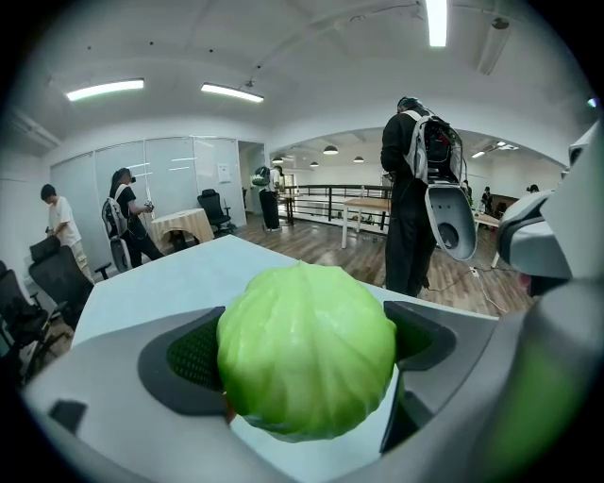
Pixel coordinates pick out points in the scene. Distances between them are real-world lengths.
Prompt: Tell me the distance between the point at (382, 118) and the point at (281, 222).
Response: 3.20 meters

Prompt: The point at (205, 191) and the point at (281, 222): how much farther off is the second one?
Response: 1.23 meters

Prompt: quick q: the point at (382, 118) farther from cam than the point at (259, 137)? (Y/N)
Response: N

Prompt: how far away is the point at (380, 120) from the camera in this shot
Response: 1.91 meters

Prompt: Distance between the point at (380, 120) and the point at (263, 179) please
Response: 2.43 meters

Prompt: Is the camera closer to the point at (284, 219) than to the point at (263, 179)? (Y/N)
Response: N

